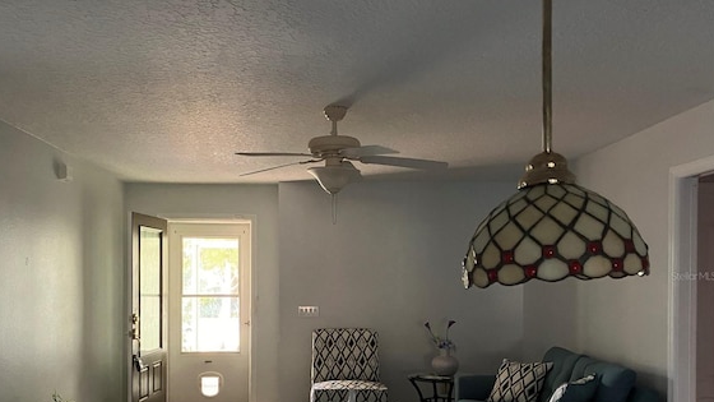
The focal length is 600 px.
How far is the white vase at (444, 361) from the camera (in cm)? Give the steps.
Opposite edges: (430, 363), (458, 363)
True span ~ 26.3 cm
Apparent span = 458 - 430 = 28 px
Distance from the camera = focal length * true span / apparent span = 600 * 26.3 / 28 = 563.6 cm
